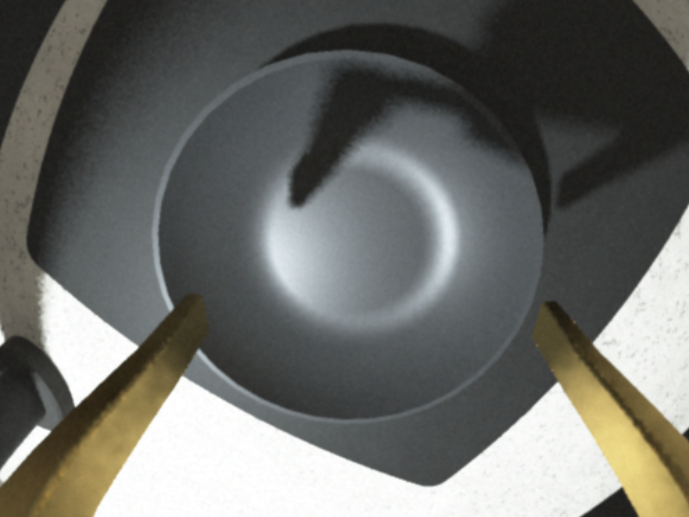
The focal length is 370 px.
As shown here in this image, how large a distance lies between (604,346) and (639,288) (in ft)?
0.147

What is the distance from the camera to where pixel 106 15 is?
5.39 inches

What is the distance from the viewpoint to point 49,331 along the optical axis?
0.701 ft

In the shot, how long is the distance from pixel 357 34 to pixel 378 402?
0.570 feet

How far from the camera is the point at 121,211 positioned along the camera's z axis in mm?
175

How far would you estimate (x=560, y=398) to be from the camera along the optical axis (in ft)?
0.685

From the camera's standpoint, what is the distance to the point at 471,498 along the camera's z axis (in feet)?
0.820

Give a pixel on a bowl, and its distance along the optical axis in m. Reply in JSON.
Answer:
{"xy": [349, 235], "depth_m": 0.169}

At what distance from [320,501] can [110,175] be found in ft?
0.914

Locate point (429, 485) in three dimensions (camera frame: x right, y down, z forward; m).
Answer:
(0.063, 0.176, 0.239)

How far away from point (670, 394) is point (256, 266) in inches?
13.55

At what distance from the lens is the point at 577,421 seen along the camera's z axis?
8.56 inches

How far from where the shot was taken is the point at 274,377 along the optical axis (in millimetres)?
175

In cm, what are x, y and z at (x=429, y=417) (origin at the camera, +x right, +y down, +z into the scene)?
(5.3, 10.1, 21.2)

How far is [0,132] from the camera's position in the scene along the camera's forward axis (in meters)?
1.043
